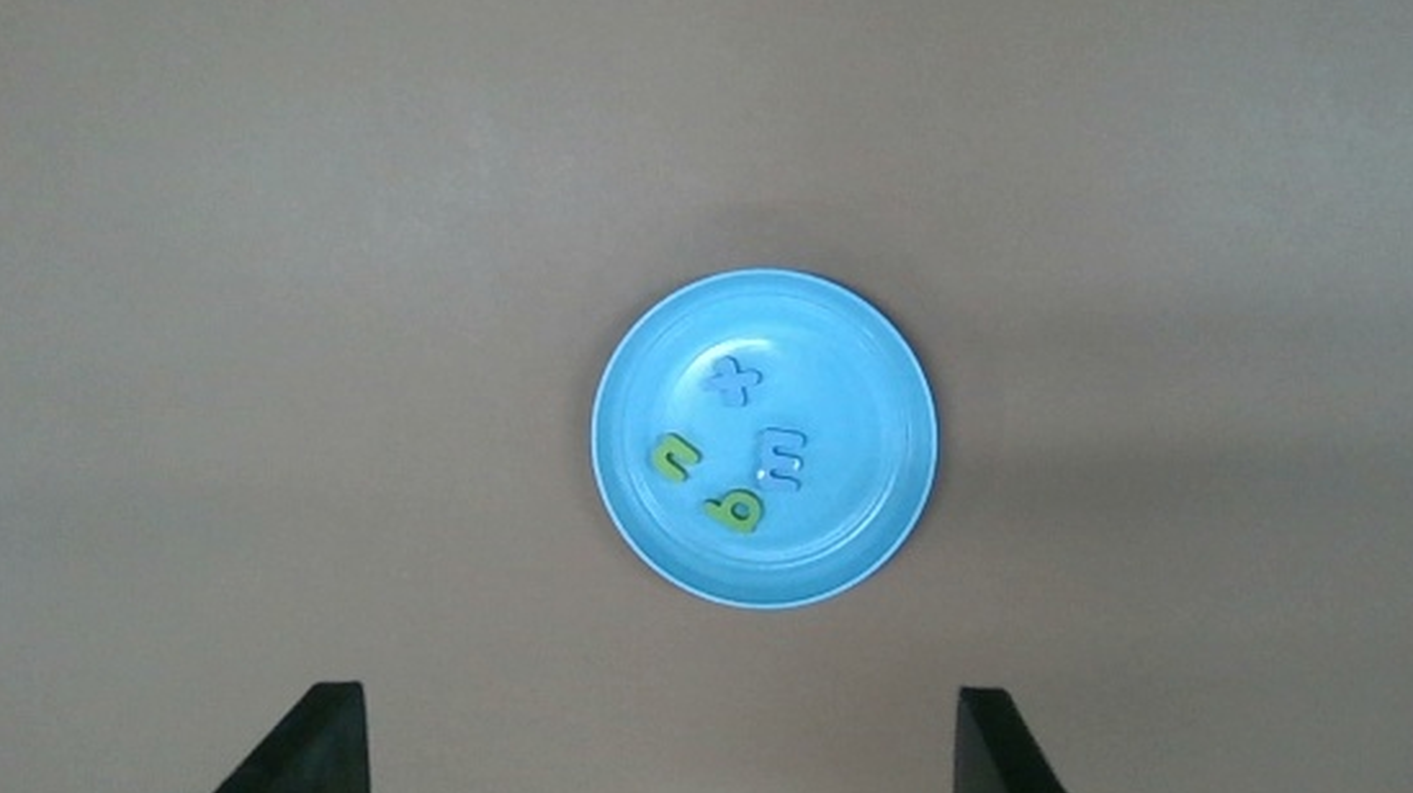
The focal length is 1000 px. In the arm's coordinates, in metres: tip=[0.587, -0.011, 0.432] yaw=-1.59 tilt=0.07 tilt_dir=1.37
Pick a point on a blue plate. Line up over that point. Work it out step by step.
Blue plate: pixel (763, 444)
Spot straight below the gripper: (754, 414)
Gap right in the picture ≈ 0.004 m
Gap up in the picture ≈ -0.018 m
Picture right, in the arm's axes = (cos(yaw), sin(yaw)) = (cos(-1.59), sin(-1.59)) = (-0.019, -1.000)
Picture up, in the arm's axes = (-sin(yaw), cos(yaw)) = (1.000, -0.019)
Move = gap right · picture right + gap up · picture up = 0.004 · (-0.019, -1.000) + (-0.018) · (1.000, -0.019) = (-0.018, -0.004) m
Target = tip + move = (0.587, -0.011) + (-0.018, -0.004) = (0.569, -0.015) m
Distance to move = √((-0.018)² + (-0.004)²) = 0.018 m
Lined up already (within 0.02 m)? 0.018 < 0.02, so yes
